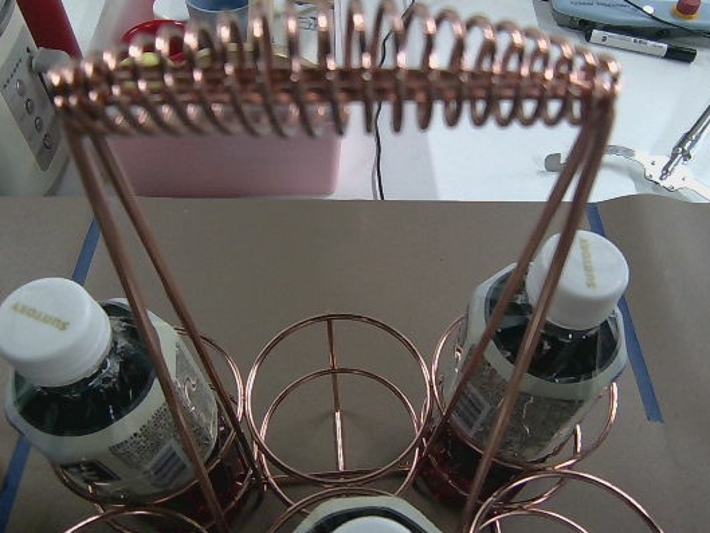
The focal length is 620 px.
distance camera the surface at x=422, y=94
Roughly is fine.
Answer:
10 cm
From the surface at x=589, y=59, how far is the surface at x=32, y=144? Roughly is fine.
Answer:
60 cm
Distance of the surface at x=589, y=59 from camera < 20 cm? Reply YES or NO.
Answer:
YES
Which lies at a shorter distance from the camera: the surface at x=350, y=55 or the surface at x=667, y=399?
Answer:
the surface at x=350, y=55
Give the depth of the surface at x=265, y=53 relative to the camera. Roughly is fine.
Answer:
9 cm
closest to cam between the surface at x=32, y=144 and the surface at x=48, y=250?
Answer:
the surface at x=48, y=250
